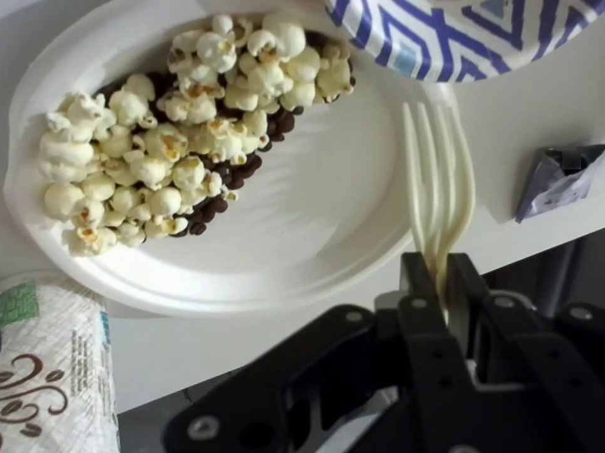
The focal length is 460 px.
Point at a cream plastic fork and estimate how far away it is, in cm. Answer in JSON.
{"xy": [439, 155], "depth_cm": 17.8}
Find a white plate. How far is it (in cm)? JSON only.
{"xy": [313, 227], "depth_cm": 30.0}
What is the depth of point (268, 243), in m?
0.30
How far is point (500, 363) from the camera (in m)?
0.11
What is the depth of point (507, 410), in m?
0.09
